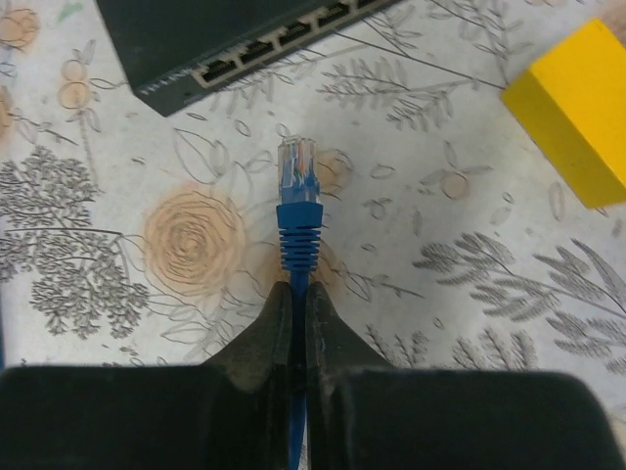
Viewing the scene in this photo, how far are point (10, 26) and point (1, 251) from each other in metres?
0.092

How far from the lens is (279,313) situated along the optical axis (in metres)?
0.110

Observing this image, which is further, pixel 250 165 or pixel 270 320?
pixel 250 165

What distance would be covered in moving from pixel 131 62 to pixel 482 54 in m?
0.121

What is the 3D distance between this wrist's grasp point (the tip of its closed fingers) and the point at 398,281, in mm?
35

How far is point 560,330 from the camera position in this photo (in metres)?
0.145

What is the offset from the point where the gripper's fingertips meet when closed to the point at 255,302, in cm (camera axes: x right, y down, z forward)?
(-1.6, 0.5, 0.6)

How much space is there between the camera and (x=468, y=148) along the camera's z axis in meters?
0.151

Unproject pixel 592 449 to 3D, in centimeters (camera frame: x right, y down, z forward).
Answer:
(2.0, 1.5, 3.0)

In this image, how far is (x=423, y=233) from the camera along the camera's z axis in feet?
0.495

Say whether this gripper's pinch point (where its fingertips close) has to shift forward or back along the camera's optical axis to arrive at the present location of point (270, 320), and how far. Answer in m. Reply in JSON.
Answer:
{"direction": "back", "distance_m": 0.045}

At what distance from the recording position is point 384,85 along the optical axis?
0.155 metres

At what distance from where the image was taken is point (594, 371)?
0.143 meters

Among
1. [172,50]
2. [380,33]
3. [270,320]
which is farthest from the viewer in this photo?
[380,33]

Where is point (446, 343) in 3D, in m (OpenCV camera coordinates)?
(0.047, 0.038, 0.148)

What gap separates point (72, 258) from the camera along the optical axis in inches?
6.38

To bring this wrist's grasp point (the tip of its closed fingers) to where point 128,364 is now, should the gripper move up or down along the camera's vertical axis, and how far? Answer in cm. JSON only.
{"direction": "down", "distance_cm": 3.0}

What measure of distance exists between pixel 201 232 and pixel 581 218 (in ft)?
0.441

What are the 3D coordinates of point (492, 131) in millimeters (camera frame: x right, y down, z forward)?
(63, -36, 151)

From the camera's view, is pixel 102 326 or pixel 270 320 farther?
pixel 102 326

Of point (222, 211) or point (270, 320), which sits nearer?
point (270, 320)

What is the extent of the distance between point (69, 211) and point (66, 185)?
10 millimetres

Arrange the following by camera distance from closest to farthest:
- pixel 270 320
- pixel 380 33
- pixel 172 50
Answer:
pixel 270 320 → pixel 172 50 → pixel 380 33

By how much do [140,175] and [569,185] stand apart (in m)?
0.155

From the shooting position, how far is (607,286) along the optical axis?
144 mm

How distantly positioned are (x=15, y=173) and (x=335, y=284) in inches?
5.34

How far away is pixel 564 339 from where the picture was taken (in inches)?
5.70
